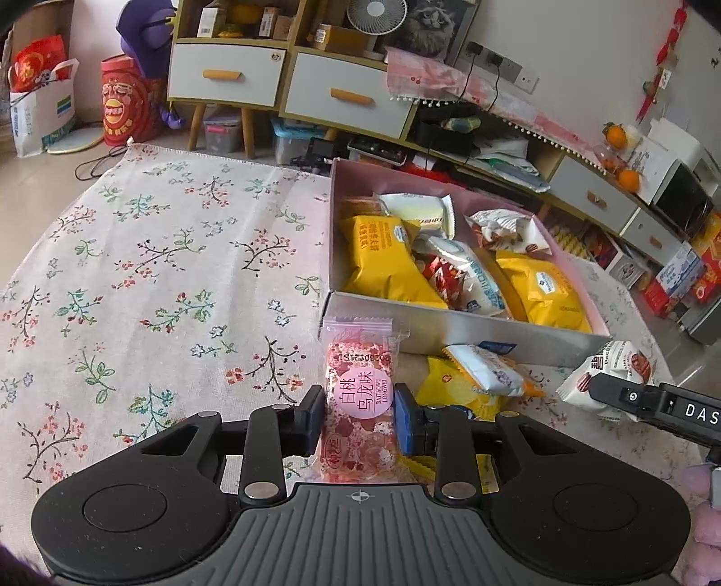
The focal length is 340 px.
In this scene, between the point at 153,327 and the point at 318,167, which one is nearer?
the point at 153,327

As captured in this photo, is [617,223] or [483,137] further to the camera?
[617,223]

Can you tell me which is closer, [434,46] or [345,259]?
[345,259]

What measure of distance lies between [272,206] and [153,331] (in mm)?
171

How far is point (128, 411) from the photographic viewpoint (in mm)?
150

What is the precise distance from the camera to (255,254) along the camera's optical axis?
0.26m

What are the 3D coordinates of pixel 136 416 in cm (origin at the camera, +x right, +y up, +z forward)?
(-12.5, -5.8, 15.0)

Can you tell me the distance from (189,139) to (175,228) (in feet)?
3.32

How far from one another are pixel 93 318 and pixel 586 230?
1835 mm

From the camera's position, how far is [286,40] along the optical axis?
2.393 feet

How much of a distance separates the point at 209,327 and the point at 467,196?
300 mm

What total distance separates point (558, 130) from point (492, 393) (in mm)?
1149

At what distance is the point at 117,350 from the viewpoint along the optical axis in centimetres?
17.0

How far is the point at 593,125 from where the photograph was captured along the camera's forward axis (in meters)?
1.02

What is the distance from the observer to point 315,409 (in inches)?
4.74

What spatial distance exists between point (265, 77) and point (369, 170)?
752mm

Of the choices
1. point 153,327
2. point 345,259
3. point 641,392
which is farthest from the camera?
point 345,259

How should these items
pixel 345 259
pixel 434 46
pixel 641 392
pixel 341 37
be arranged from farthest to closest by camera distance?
pixel 434 46 > pixel 341 37 > pixel 345 259 > pixel 641 392

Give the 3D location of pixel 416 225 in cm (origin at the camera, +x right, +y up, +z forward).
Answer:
(4.7, 7.4, 28.3)

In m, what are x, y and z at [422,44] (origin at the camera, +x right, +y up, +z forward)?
(0.213, 0.932, 0.890)

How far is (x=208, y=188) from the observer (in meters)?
0.30

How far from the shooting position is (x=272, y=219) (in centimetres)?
29.3

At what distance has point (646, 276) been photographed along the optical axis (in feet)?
4.10
